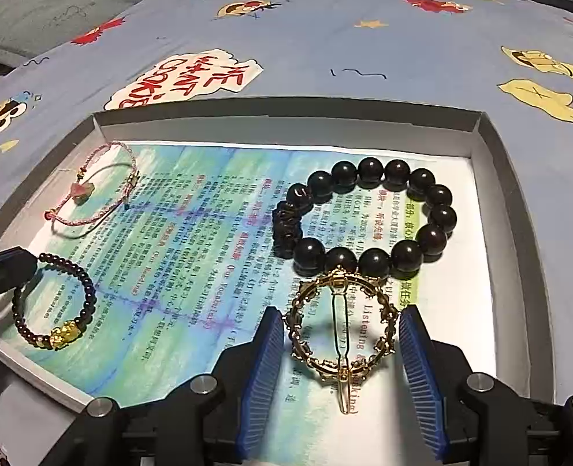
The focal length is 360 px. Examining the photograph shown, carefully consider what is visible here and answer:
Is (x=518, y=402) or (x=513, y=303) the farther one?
(x=513, y=303)

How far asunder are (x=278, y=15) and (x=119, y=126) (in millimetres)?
356

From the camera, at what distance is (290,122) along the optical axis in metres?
0.218

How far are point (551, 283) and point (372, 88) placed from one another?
213 mm

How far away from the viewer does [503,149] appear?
0.484ft

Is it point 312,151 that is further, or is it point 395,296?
point 312,151

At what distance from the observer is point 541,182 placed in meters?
0.180

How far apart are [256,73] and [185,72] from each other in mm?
82

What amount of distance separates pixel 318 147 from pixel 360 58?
0.176 meters

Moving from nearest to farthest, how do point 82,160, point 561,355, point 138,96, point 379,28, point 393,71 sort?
1. point 561,355
2. point 82,160
3. point 393,71
4. point 138,96
5. point 379,28

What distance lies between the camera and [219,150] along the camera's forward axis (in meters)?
0.238

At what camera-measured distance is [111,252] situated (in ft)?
0.617

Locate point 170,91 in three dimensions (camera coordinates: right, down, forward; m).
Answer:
(-0.118, -0.138, 0.321)

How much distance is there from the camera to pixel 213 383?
0.077m

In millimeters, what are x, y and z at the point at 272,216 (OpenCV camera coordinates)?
(-7, -8, 179)

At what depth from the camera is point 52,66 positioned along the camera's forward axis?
0.448m

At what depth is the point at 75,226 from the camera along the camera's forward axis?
0.682ft
